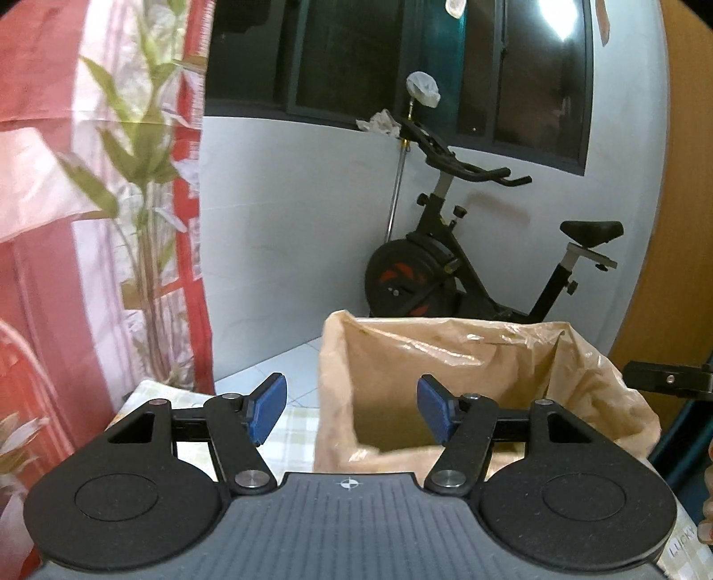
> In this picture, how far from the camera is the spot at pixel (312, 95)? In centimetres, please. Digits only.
123.8
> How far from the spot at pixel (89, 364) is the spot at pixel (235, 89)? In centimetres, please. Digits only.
109.3
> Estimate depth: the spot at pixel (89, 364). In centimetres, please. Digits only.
37.4
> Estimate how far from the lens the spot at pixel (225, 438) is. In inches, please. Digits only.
2.9
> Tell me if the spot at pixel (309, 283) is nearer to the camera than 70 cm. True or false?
False
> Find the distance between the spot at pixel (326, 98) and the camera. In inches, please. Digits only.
51.3
